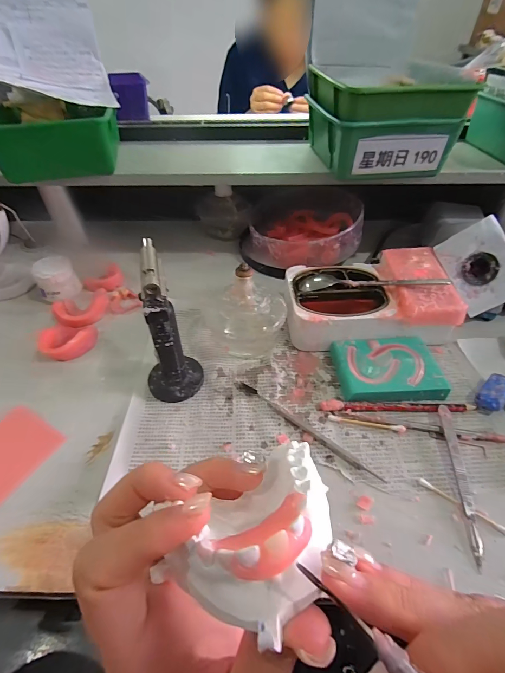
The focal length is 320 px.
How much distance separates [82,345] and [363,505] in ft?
1.141

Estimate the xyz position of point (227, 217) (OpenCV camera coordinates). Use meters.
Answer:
(-0.044, -0.212, 0.579)

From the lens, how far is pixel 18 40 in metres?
0.448

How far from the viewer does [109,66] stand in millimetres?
1033

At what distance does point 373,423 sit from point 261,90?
1082 mm

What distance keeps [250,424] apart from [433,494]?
172 mm

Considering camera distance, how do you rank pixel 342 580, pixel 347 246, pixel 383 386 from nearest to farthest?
1. pixel 342 580
2. pixel 383 386
3. pixel 347 246

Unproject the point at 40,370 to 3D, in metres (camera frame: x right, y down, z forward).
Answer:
(-0.247, 0.040, 0.378)

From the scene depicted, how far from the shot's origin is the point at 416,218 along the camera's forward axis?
1.956ft

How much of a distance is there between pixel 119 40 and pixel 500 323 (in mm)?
1313

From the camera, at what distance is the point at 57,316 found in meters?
0.421

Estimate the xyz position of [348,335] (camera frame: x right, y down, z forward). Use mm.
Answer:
(112, -1, 379)

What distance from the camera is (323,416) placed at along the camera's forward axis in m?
0.332

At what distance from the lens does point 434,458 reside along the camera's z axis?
0.992 ft

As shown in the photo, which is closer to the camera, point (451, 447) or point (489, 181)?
point (451, 447)

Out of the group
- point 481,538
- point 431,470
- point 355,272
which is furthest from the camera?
point 355,272

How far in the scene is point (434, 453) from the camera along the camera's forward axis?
30.6 centimetres

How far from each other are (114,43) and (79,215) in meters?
0.848

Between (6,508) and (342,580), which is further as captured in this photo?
(6,508)

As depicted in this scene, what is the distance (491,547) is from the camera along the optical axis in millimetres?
250

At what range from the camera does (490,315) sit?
1.400 ft

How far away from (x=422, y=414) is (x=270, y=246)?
306 mm

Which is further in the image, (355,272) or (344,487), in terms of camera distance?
(355,272)
